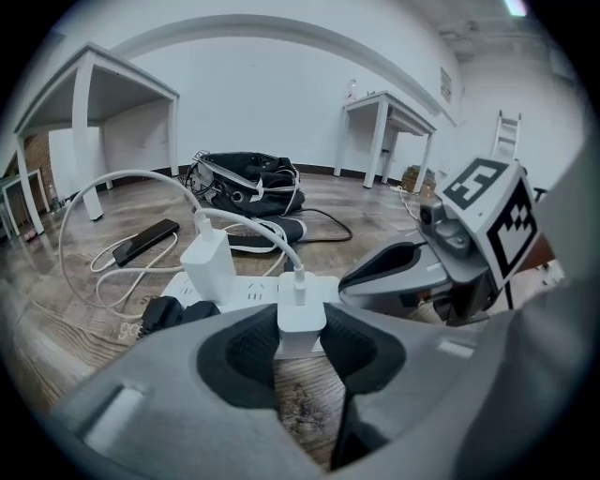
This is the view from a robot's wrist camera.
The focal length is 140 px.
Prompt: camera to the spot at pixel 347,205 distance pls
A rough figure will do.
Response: 57 cm from the camera.

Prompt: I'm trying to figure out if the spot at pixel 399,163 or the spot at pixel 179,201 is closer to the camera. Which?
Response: The closer one is the spot at pixel 179,201.

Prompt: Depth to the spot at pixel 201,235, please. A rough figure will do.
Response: Looks like 13 cm.

